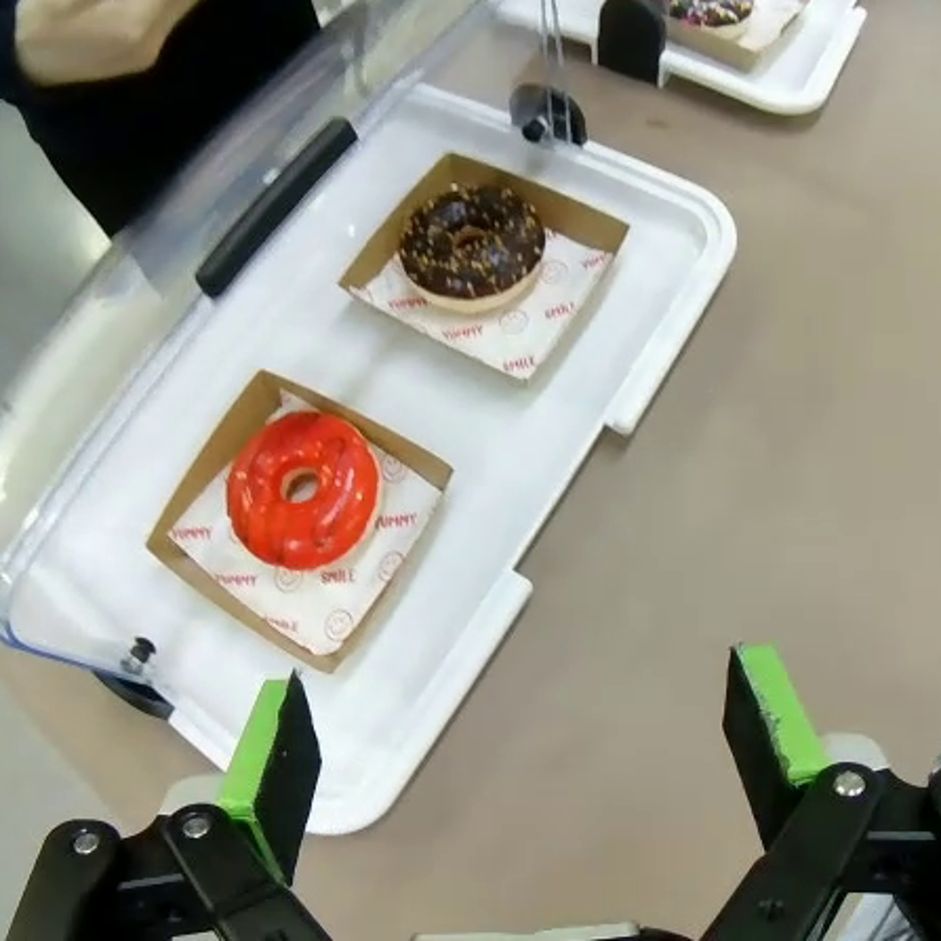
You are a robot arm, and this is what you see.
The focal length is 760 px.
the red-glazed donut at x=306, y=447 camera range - 41.7 centimeters.
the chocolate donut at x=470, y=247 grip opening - 9.2 centimeters.
